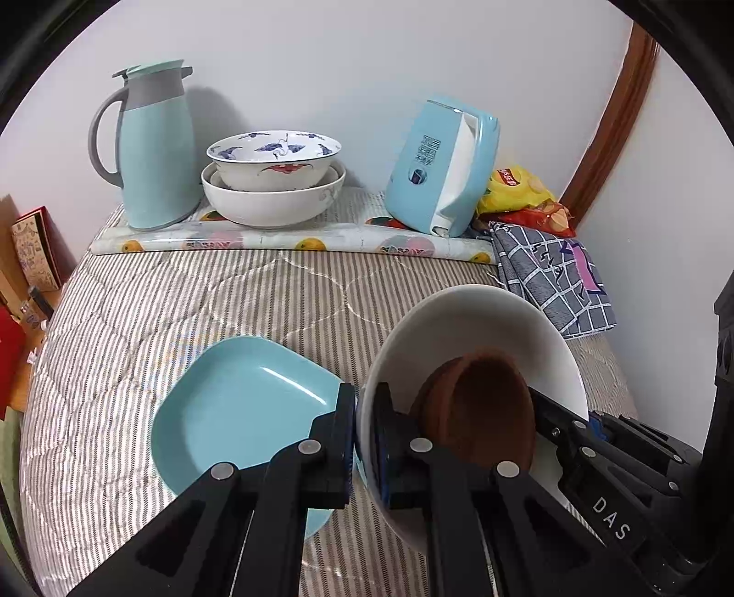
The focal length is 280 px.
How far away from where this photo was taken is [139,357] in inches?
8.33

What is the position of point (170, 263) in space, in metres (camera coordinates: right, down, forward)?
(-0.237, -0.069, 0.286)

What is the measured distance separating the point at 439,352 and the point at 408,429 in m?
0.061

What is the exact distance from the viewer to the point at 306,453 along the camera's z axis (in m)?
0.074

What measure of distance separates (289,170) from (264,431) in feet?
0.854

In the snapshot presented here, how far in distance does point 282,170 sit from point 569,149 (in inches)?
24.91

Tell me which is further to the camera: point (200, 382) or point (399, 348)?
point (200, 382)

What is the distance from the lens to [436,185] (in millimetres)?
342

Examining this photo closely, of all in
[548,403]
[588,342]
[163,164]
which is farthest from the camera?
[588,342]

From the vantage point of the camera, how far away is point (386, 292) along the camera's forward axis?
0.326 m

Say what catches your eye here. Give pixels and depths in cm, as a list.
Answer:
- teal plate (243, 413): 19.9 cm
- brown bowl (477, 409): 13.1 cm
- white bowl (482, 322): 13.5 cm

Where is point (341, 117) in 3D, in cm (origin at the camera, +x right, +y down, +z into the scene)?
(-3.4, -32.5, 37.0)

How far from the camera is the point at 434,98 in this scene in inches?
11.55

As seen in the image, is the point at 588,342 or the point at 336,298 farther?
the point at 588,342

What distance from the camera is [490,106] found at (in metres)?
0.366

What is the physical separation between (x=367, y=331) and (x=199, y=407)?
175mm

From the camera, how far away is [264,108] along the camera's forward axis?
0.328 m

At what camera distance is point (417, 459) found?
0.072 meters
